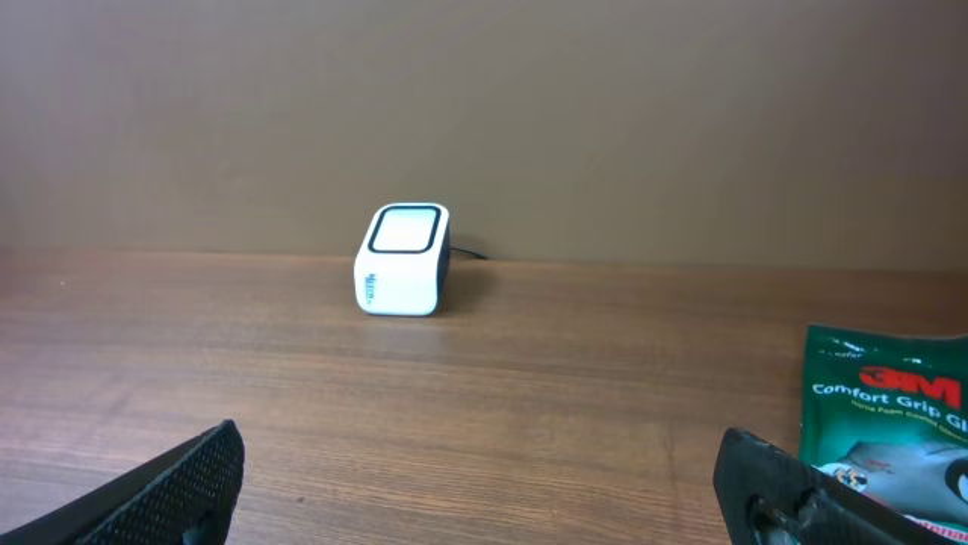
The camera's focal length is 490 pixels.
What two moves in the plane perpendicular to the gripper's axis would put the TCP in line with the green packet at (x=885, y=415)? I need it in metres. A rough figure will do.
0.28 right and 0.16 down
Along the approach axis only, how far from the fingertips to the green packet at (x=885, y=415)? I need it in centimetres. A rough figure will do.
19
